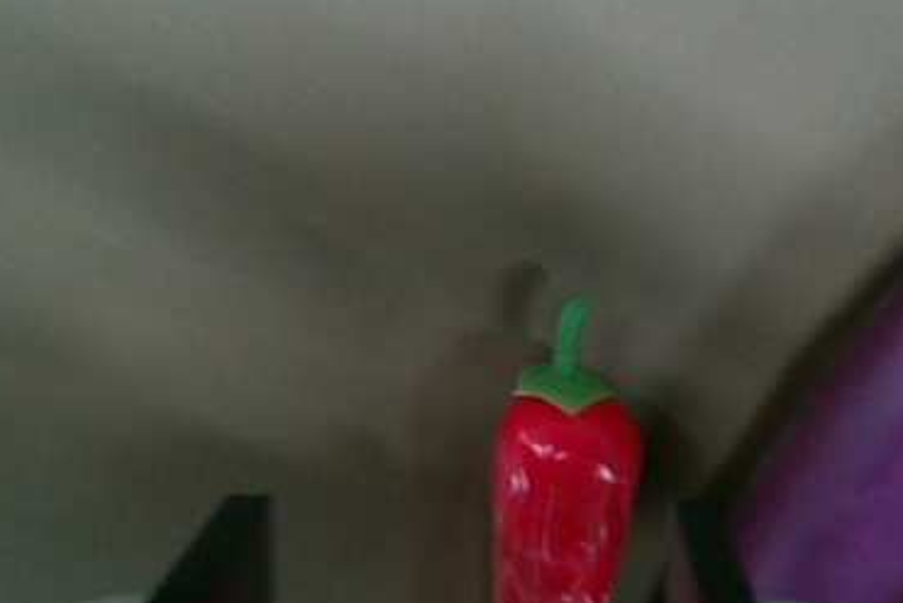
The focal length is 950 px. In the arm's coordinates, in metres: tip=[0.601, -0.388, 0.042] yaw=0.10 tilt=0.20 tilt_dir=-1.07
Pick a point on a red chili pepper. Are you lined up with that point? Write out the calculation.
Red chili pepper: pixel (567, 445)
Going straight down, the gripper lands at: (465, 396)
Offset right in the picture ≈ 0.021 m
Offset up in the picture ≈ -0.001 m
Picture right, in the arm's axes = (cos(yaw), sin(yaw)) = (cos(0.10), sin(0.10)) = (0.995, 0.100)
Picture up, in the arm's axes = (-sin(yaw), cos(yaw)) = (-0.100, 0.995)
Move = offset right × picture right + offset up × picture up = 0.021 × (0.995, 0.100) + (-0.001) × (-0.100, 0.995) = (0.021, 0.001) m
Goal = tip + move = (0.601, -0.388) + (0.021, 0.001) = (0.622, -0.387) m
Length of the move = √(0.021² + 0.001²) = 0.021 m
Lined up (within 0.02 m)? 0.021 ≥ 0.02, so no
